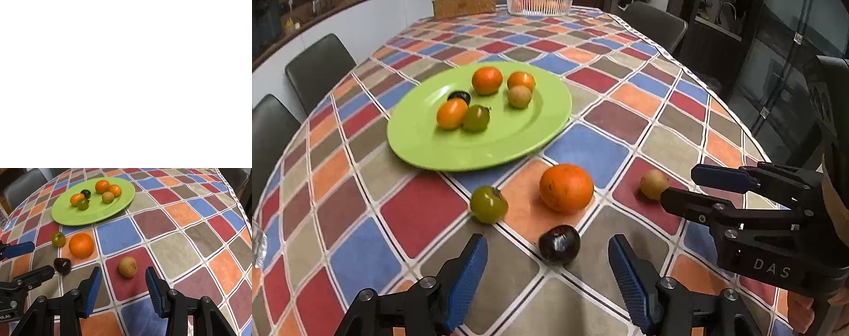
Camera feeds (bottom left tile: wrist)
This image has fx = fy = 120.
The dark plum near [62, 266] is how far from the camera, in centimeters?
15.7 centimeters
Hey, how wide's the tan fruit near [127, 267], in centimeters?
2.5 centimeters
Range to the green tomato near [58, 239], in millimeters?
192 millimeters
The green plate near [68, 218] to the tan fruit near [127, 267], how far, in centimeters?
17.2 centimeters
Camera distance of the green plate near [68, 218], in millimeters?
235 millimeters
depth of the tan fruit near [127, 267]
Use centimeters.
14.7 centimeters
